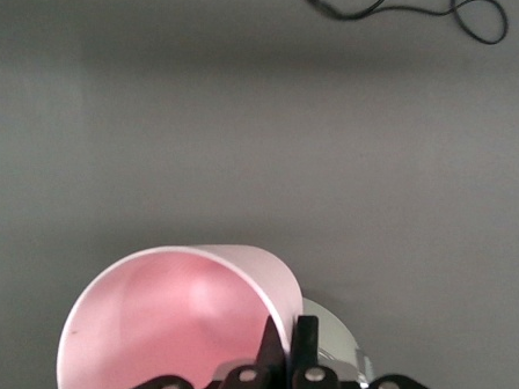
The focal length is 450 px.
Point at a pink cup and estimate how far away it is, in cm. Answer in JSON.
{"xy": [182, 310], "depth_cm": 21.9}
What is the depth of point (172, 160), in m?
0.55
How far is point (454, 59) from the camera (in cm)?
55.1
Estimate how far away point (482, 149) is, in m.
0.57
